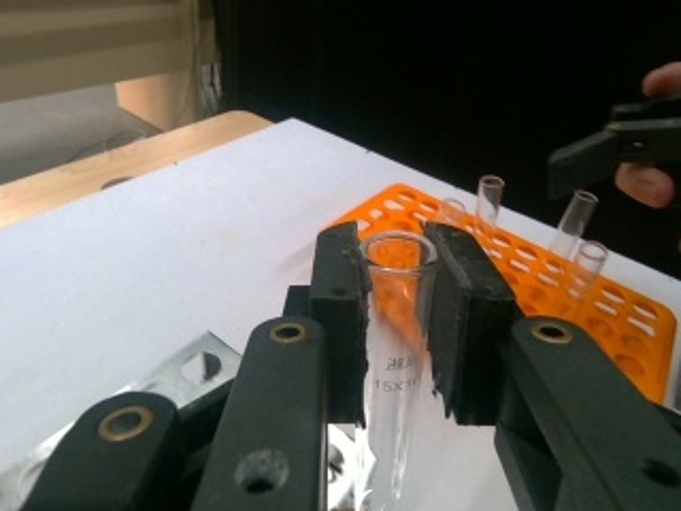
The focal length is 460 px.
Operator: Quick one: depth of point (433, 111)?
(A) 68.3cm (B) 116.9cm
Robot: B
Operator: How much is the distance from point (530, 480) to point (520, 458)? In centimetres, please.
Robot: 0.4cm.
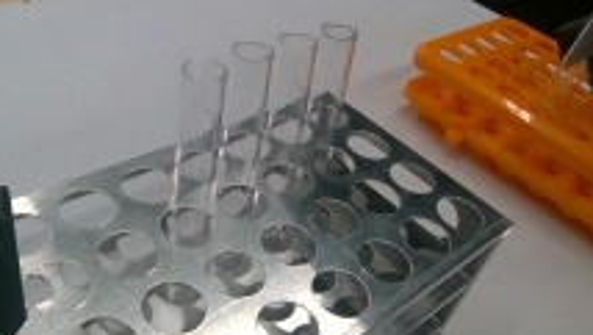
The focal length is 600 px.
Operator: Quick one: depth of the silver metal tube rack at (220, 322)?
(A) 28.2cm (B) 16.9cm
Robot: B
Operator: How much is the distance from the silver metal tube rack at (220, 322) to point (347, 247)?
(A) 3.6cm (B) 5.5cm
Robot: B
